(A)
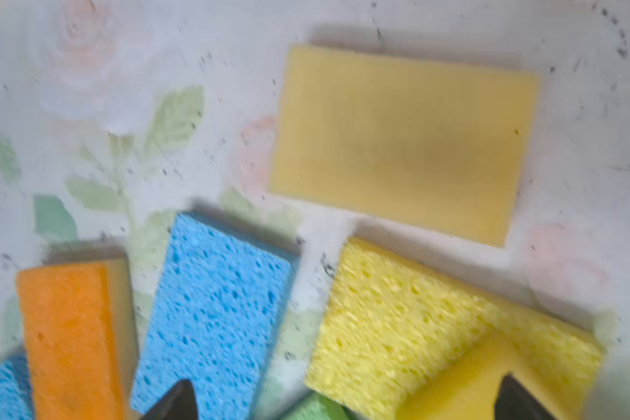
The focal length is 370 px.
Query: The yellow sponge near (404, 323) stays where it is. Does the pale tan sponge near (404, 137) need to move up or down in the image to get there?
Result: down
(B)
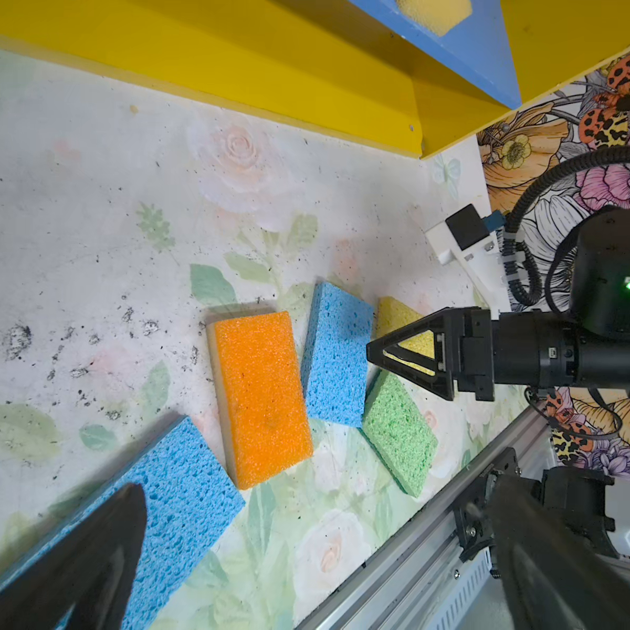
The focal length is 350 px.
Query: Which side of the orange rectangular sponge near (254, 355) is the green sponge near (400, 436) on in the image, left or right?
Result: right
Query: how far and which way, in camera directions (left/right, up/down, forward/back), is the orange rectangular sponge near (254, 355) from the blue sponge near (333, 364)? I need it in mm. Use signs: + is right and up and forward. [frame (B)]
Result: (-65, 16, -63)
